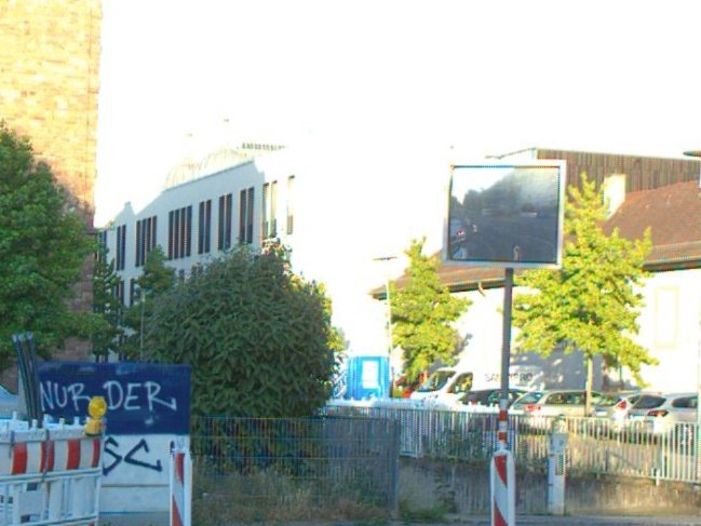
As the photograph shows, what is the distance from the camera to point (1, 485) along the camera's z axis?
14.1m

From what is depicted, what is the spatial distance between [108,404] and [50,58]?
41.2 meters

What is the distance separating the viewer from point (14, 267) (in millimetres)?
45665

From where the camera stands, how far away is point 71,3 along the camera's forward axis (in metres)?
55.4

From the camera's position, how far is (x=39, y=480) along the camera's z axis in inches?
576

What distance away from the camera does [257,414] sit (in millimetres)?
20859

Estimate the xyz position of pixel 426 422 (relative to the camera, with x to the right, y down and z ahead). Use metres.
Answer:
(1.45, 2.94, 33.91)

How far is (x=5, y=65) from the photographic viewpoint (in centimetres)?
5455

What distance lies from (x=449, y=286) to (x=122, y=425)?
194ft

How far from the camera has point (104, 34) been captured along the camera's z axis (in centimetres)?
5596

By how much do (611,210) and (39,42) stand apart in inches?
980

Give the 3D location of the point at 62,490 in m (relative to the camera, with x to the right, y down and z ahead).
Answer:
(-2.49, 1.88, 14.88)

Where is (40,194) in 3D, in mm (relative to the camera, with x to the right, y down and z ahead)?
(-8397, -1780, 46960)

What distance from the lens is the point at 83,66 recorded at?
55476mm

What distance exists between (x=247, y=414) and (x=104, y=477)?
16.4 ft

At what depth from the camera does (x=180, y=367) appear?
58.2 ft

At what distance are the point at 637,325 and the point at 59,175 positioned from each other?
18.9 m
